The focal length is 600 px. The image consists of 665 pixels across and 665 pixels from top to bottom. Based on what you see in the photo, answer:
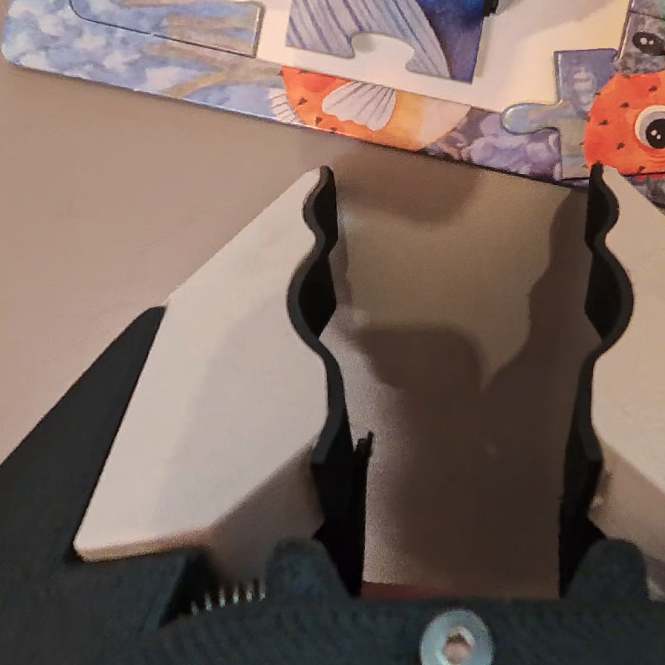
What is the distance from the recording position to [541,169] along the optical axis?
0.489ft

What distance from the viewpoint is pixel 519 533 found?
0.173 m

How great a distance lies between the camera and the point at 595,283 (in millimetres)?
97

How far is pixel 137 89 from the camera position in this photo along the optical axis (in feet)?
0.528

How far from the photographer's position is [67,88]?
164 mm

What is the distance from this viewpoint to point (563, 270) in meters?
0.154

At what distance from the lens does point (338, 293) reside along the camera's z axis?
16.6 cm
